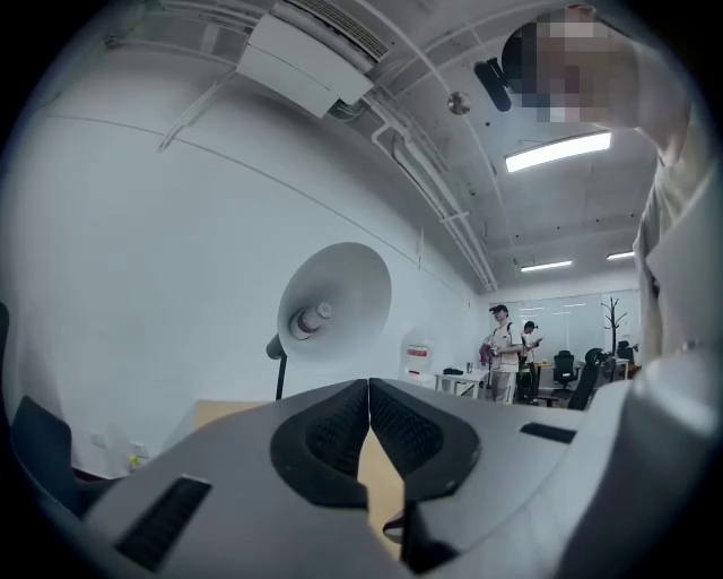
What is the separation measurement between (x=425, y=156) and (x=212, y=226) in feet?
5.520

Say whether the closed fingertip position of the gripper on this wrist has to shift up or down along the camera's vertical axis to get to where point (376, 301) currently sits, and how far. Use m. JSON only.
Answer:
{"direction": "up", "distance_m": 0.040}

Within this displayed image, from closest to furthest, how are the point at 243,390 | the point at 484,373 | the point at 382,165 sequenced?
the point at 243,390 → the point at 382,165 → the point at 484,373

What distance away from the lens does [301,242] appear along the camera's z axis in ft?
3.466

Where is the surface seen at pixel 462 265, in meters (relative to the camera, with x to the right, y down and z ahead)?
(2.194, -0.586, 3.451)

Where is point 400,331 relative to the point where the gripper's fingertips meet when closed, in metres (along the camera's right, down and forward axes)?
(0.364, 0.353, 1.562)

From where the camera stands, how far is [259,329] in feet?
2.745

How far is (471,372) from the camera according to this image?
208.9 centimetres

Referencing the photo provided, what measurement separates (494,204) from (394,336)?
3179 millimetres

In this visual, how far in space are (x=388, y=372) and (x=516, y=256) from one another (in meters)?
4.831

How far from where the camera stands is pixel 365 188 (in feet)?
5.052

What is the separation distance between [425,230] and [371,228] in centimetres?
118.8

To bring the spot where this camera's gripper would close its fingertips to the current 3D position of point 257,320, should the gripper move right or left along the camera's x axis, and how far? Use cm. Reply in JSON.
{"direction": "left", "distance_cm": 58.6}

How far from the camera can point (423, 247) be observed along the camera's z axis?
2205 mm

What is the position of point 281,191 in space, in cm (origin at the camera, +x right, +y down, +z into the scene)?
(-54.3, -66.7, 98.0)

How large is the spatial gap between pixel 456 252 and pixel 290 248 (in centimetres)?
334.5

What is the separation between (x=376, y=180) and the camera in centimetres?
168.7

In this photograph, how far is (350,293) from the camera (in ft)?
0.774

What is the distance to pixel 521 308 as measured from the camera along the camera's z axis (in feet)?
12.121

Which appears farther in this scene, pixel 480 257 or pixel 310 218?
pixel 480 257

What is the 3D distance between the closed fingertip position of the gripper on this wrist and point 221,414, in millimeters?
898

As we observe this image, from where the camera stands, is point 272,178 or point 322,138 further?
point 322,138

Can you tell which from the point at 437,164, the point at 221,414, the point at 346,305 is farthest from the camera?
the point at 437,164

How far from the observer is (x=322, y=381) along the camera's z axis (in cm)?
105.1

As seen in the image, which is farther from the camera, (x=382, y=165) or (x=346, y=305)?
(x=382, y=165)

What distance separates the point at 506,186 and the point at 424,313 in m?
2.586

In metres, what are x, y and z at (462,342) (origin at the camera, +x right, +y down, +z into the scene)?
(1.952, 0.996, 3.020)
